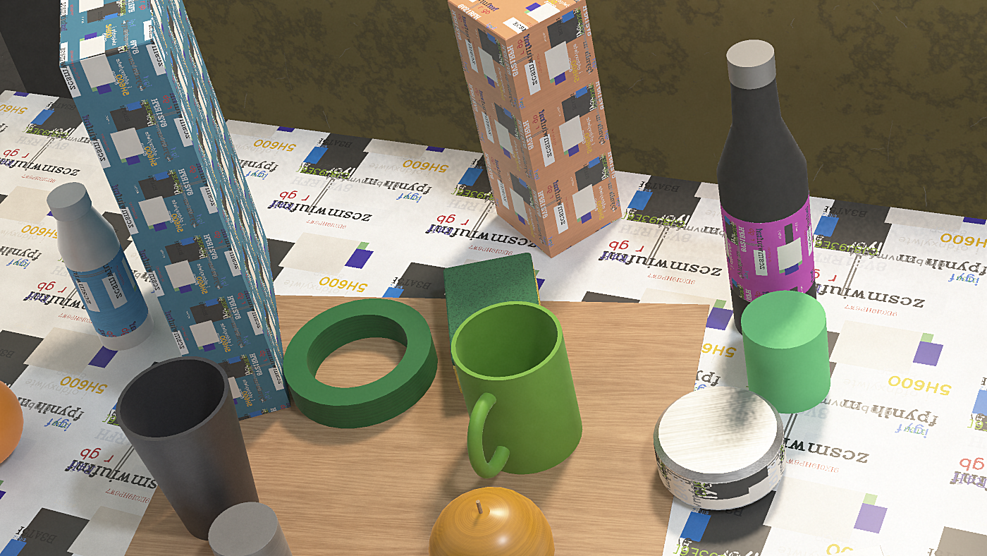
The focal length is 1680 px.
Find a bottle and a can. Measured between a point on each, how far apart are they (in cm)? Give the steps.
Bottle: pixel (763, 187), depth ≈ 110.5 cm
Can: pixel (720, 447), depth ≈ 108.7 cm
Gap in the image plane ≈ 17.2 cm
Depth gap = 110.5 − 108.7 = 1.8 cm
Distance = √(gap in the image plane² + depth gap²) = √(17.2² + 1.8²) = 17.3 cm
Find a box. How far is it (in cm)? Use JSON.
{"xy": [178, 185], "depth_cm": 109.7}
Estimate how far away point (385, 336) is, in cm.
127.5
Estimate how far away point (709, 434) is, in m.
1.097
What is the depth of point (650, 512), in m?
1.103
